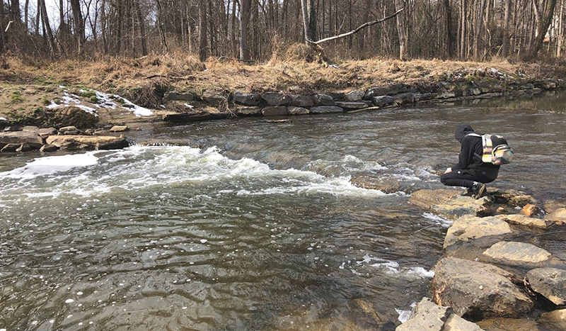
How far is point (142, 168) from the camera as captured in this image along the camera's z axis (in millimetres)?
8375

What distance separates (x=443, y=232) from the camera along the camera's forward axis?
4695 mm

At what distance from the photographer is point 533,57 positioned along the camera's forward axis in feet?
91.9

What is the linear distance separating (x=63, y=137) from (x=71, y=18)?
826 inches

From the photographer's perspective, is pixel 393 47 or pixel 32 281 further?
pixel 393 47

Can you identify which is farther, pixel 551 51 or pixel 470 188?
pixel 551 51

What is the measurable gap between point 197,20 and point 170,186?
24.3 metres

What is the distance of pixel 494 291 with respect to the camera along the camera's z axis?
9.66ft

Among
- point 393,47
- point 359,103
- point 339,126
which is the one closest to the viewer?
point 339,126

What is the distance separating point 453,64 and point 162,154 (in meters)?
19.3

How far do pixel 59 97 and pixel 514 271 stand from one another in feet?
48.1

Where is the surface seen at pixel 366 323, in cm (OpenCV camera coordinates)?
(71, 134, 303)

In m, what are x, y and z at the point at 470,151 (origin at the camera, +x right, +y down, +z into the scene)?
(2.83, -0.21, 5.40)

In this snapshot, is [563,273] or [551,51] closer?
[563,273]

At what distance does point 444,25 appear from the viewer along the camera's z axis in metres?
32.1

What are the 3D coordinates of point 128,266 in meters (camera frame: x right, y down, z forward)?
(-1.72, 1.12, 3.98)

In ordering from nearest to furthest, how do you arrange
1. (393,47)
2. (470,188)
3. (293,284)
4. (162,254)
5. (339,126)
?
(293,284) < (162,254) < (470,188) < (339,126) < (393,47)

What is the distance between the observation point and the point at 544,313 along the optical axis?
112 inches

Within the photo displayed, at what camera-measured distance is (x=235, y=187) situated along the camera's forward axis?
6.91 meters

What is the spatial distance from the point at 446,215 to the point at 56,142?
10642mm

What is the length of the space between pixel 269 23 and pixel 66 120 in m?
19.8

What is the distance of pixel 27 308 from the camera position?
3.26 metres

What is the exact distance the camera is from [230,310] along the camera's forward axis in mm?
3221
